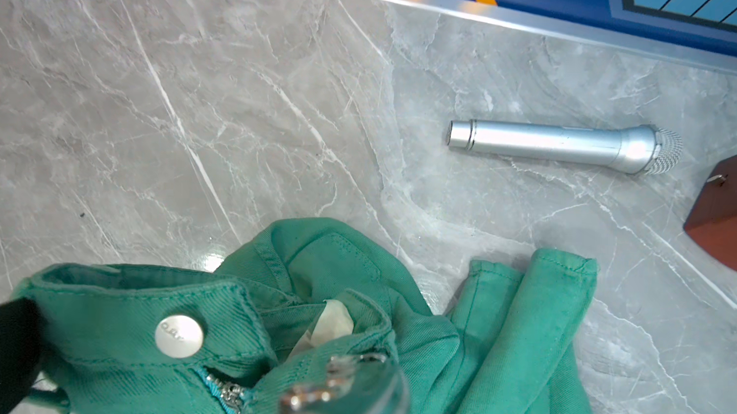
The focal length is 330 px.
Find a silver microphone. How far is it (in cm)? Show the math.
Position in the image: (564, 146)
Opposite edges: (446, 143), (682, 151)
Size in the image = sqrt((682 - 446)^2 + (151 - 143)^2) = 236 px
True size ≈ 23.3 cm
Distance from the camera = focal length * true size / size in the image = 330 * 23.3 / 236 = 32.6 cm
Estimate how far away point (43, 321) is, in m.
0.124
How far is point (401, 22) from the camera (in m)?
0.403
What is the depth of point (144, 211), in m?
0.355
